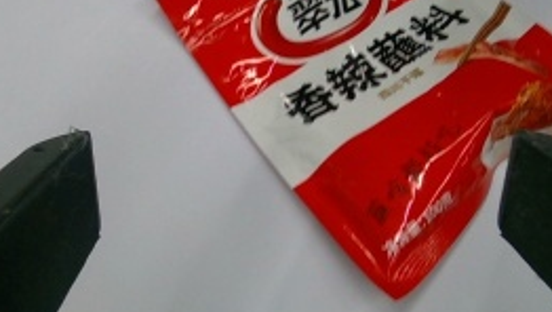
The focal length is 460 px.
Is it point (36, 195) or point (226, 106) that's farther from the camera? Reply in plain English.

From the camera's viewpoint, the farther of point (36, 195) and point (226, 106) is point (226, 106).

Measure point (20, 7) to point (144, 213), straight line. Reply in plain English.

The real-world distance between point (20, 7) and point (144, 213) is approximately 18.3 centimetres.

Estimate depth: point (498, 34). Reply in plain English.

The estimated depth of point (498, 34) from the camera is 23.5 centimetres.

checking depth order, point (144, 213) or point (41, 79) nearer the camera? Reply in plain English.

Weighing point (144, 213) against point (41, 79) for camera distance, the nearer is point (144, 213).

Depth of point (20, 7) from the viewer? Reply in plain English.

The camera is separated from point (20, 7) by 29.5 centimetres.

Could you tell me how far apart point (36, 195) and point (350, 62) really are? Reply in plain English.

As the crow flies, point (36, 195) to point (350, 62) is 20.1 centimetres.

